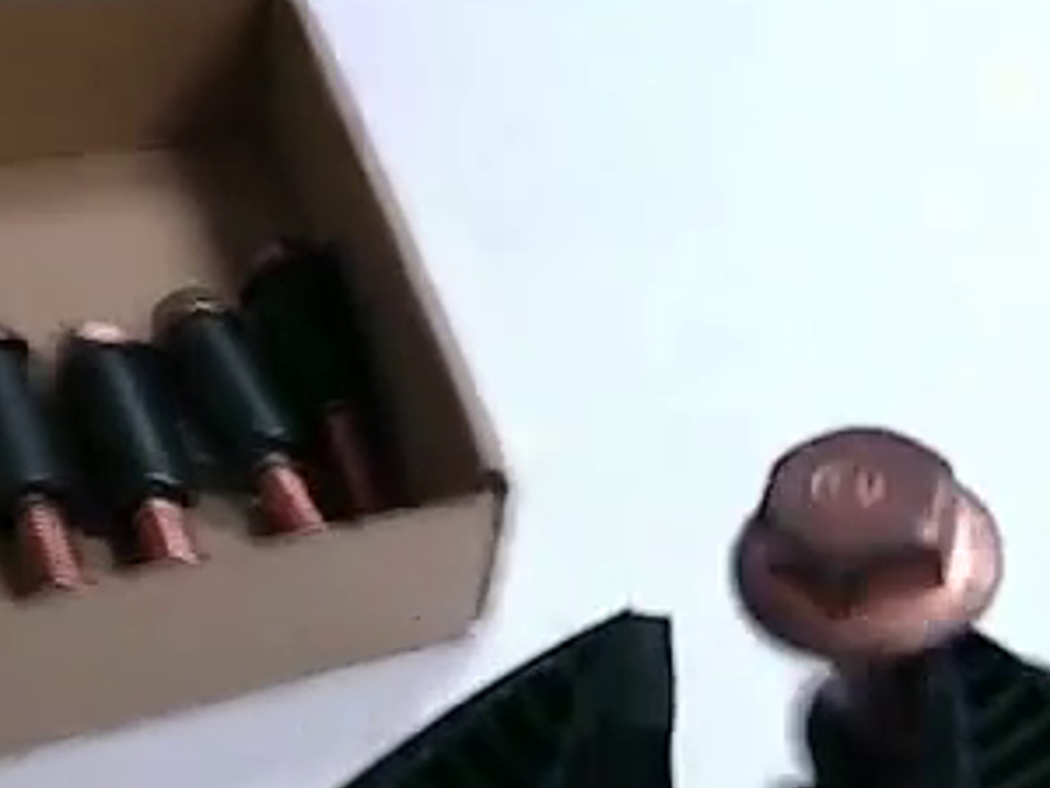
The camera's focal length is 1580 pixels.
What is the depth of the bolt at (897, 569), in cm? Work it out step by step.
Real span ≈ 2.1 cm
Endpoints: (761, 498), (984, 614)
Apparent span = √((984 - 761)² + (614 - 498)²) = 251 px
Depth = focal length × real span / apparent span = 1580 × 2.1 / 251 = 13.2 cm
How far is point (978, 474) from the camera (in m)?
0.385
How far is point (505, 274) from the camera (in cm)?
38.8
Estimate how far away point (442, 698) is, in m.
0.313
